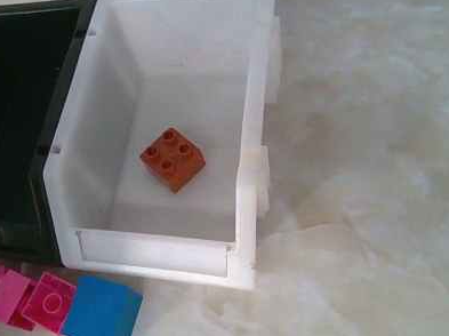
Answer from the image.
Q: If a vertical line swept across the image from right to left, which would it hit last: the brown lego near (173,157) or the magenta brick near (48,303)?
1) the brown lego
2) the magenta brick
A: 2
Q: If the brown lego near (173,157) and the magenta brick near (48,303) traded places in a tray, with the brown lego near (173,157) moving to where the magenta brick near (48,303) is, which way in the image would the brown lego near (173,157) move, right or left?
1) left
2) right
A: 1
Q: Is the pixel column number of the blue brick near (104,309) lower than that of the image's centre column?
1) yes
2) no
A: 1
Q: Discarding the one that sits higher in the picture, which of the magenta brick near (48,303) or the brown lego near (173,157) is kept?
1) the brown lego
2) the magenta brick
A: 2
